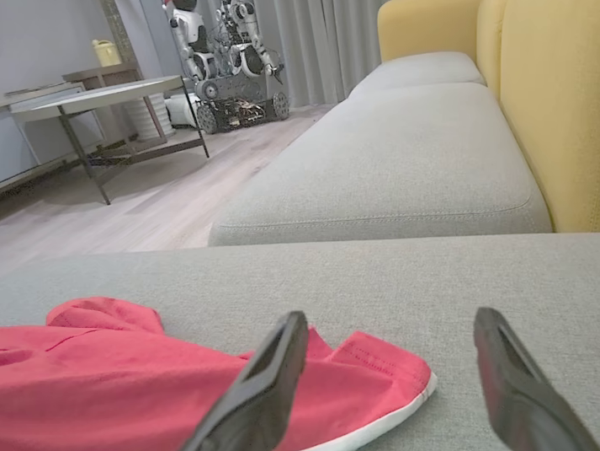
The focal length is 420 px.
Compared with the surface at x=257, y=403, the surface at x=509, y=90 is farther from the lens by 1.016 meters.
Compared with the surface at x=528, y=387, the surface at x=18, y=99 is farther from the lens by 2.459 meters.
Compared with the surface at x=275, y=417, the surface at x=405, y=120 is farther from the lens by 0.910 meters.
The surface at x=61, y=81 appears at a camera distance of 3.062 meters.
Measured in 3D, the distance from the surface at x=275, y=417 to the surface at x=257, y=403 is 0.007 meters.
